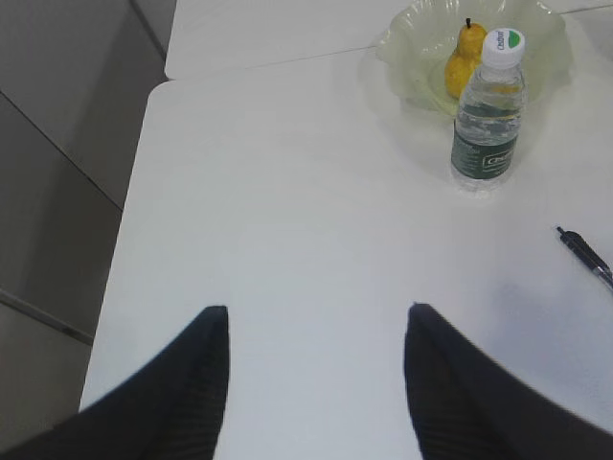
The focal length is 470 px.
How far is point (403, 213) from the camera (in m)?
0.517
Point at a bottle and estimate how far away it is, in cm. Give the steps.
Position in the image: (494, 96)
Edges: (460, 100), (520, 116)
Apparent span = sqrt((520 - 460)**2 + (116 - 100)**2) = 62 px
Actual span ~ 5.4 cm
Distance from the camera = focal length * actual span / apparent span = 470 * 5.4 / 62 = 40.9 cm
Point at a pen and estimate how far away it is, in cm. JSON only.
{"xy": [576, 243], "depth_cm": 45.4}
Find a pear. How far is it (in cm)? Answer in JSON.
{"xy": [465, 57], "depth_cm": 54.0}
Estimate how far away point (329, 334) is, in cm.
46.1
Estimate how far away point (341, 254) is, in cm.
50.5
